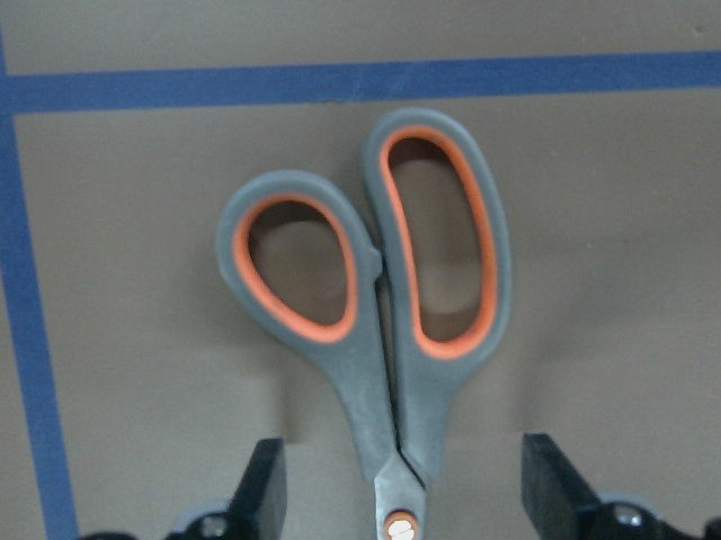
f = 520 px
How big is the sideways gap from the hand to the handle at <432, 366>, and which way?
right by 0.007 metres
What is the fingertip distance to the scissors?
0.011 metres
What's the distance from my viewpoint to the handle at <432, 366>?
0.147 metres
